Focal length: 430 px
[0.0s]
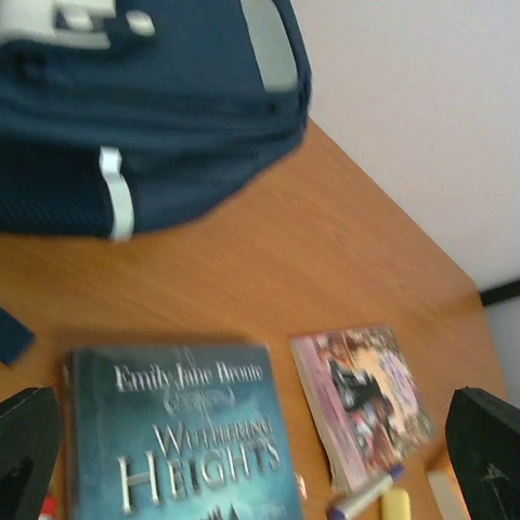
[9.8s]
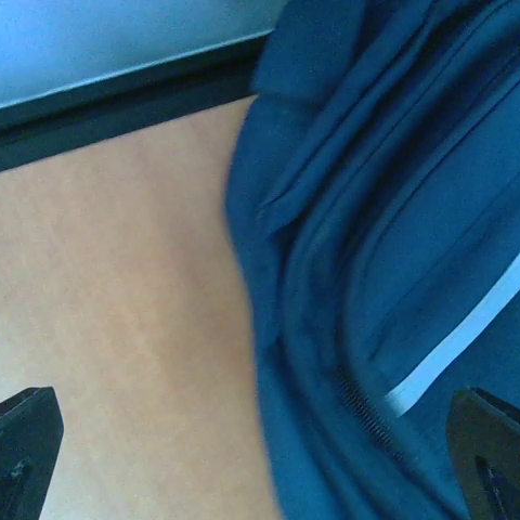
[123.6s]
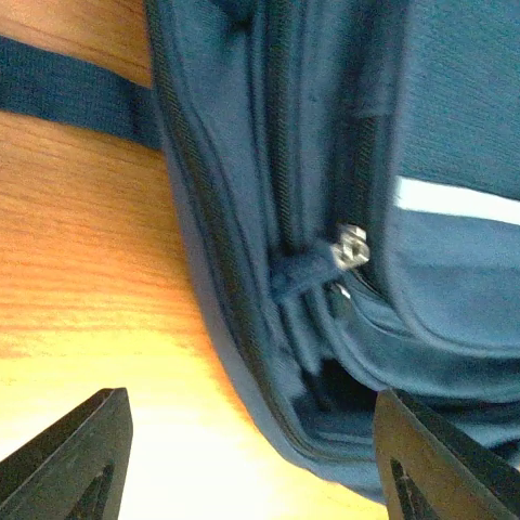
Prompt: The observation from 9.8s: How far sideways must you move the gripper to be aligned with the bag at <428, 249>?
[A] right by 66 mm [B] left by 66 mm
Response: A

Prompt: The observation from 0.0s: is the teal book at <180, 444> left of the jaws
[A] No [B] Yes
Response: B

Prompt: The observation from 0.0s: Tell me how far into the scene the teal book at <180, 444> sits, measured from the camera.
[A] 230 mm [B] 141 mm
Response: A

